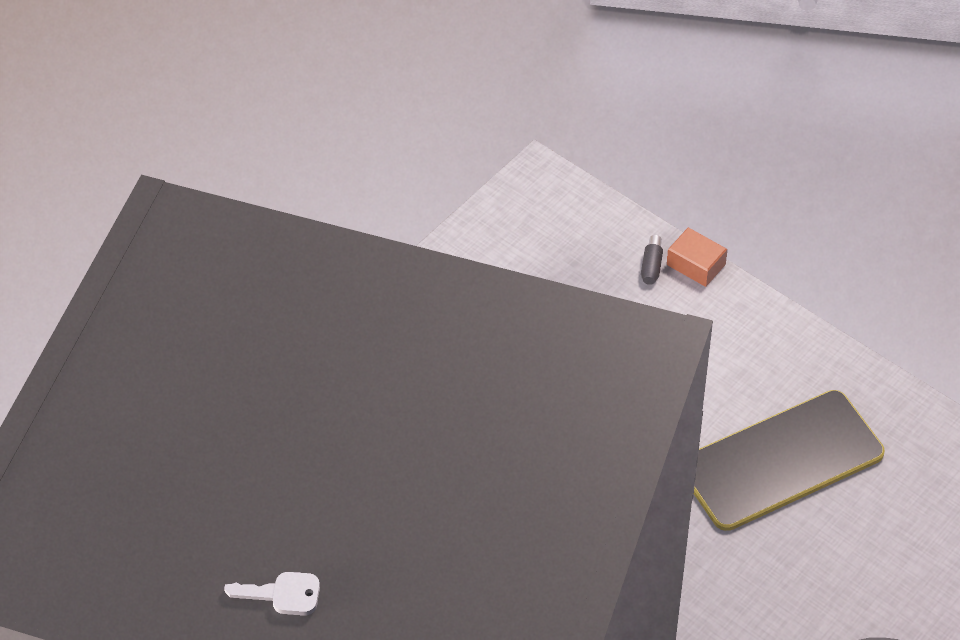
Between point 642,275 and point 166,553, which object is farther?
point 642,275

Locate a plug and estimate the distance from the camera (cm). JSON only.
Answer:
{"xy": [652, 260], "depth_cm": 196.1}

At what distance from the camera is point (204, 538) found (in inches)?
42.86

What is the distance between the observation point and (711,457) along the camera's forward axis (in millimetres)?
1847

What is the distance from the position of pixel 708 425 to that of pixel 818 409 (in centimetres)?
9.2

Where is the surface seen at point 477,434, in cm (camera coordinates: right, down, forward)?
(-0.1, 5.7, 112.3)

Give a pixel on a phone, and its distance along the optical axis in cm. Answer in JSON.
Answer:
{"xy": [783, 459], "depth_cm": 184.5}

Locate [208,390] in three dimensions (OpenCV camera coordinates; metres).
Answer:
(-0.137, 0.035, 1.141)

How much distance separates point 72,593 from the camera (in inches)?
42.17

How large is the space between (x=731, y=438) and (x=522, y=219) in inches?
11.59

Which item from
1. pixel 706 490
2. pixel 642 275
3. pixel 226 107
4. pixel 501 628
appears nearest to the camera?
pixel 501 628

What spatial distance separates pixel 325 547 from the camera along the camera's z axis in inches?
42.71

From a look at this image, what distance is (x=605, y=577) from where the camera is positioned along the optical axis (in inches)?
42.22

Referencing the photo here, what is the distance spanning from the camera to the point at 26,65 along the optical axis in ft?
10.70

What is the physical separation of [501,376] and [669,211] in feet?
6.43

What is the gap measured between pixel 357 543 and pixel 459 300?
15.4cm

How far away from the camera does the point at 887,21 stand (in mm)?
3235

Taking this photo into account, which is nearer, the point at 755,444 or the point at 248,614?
the point at 248,614

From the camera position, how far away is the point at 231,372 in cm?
114.8
